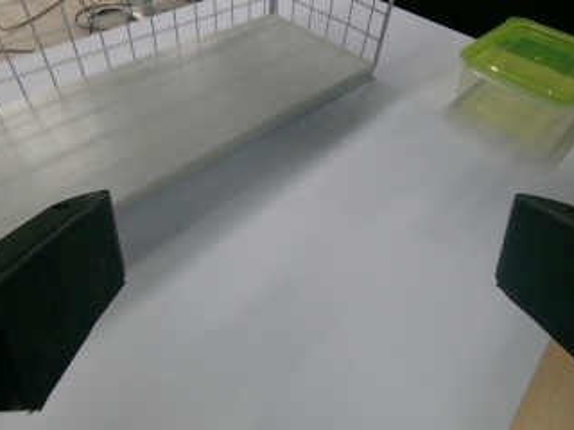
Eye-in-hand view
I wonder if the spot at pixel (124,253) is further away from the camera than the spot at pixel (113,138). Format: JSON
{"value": false}
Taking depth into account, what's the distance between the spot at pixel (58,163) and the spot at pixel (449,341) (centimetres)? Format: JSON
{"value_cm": 28.2}
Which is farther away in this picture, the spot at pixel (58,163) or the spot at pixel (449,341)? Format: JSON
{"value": "spot at pixel (58,163)"}
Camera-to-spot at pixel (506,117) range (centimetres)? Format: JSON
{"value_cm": 39.0}
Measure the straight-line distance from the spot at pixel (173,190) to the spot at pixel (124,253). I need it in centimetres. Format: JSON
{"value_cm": 6.0}
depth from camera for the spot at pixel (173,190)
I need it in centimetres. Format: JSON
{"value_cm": 28.3}
